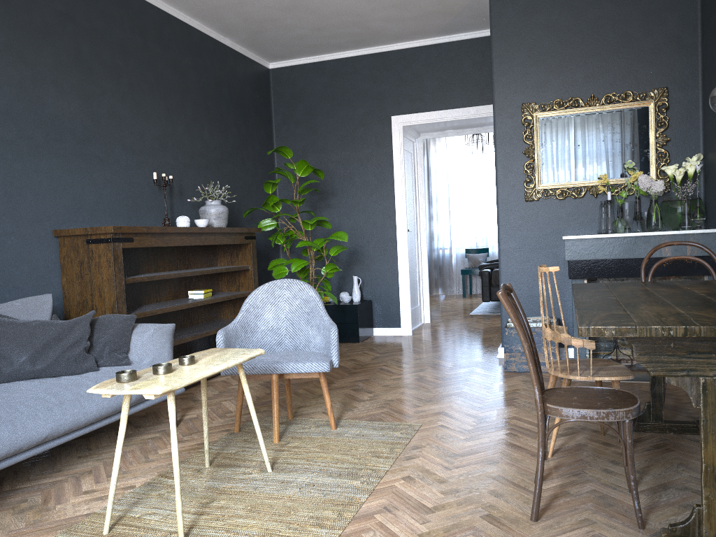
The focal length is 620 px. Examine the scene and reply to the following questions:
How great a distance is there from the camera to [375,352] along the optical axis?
5.62m

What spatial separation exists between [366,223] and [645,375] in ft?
10.7

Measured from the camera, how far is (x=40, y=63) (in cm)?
380

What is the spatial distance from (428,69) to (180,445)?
4564mm

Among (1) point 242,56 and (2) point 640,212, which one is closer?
(2) point 640,212

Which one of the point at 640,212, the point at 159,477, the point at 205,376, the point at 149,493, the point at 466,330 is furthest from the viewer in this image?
the point at 466,330

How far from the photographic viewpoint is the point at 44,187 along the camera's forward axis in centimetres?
381

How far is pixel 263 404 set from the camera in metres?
3.94

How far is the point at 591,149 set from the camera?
15.6 feet

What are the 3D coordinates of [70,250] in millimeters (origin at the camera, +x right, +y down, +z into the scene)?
(-1782, -172, 3850)

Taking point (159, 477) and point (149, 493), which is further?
point (159, 477)

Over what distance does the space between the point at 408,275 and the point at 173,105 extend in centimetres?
283

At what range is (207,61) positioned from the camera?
561 centimetres

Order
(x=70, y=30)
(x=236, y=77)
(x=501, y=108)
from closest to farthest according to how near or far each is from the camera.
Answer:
(x=70, y=30) → (x=501, y=108) → (x=236, y=77)

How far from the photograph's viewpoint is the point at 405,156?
682cm

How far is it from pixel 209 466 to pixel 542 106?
12.0 feet

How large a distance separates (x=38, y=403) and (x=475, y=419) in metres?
2.15

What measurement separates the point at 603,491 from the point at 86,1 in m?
4.27

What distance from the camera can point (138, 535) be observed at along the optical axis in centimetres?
219

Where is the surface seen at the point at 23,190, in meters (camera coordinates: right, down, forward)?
(-1.97, -0.52, 3.66)

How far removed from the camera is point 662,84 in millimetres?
4594

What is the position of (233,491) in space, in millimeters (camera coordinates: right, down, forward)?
(-512, 875, 2541)

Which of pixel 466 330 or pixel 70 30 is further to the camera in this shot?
pixel 466 330
